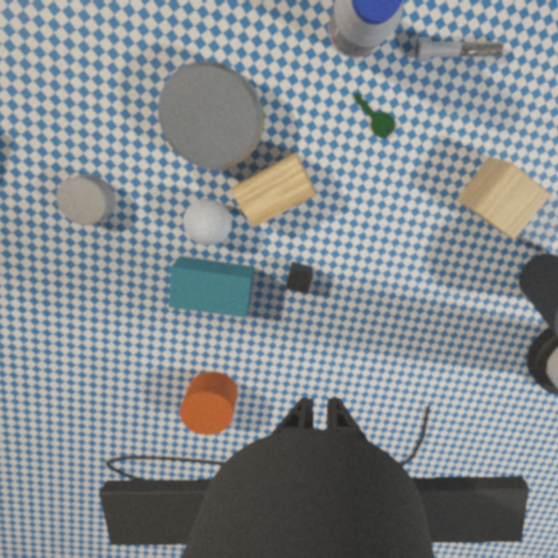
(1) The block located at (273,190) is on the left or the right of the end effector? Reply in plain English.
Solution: Easy: left.
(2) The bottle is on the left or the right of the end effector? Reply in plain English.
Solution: Easy: right.
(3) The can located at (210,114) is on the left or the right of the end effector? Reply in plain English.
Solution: Easy: left.
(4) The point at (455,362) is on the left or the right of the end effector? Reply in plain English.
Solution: Easy: right.
